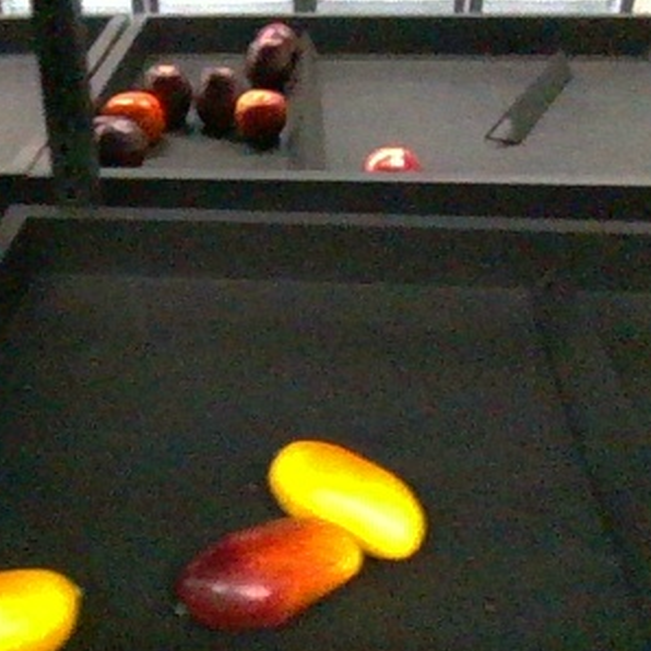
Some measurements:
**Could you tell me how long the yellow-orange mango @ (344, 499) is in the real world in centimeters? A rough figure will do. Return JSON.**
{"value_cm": 12}

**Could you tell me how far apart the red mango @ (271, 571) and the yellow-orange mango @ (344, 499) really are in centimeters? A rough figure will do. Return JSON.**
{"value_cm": 9}

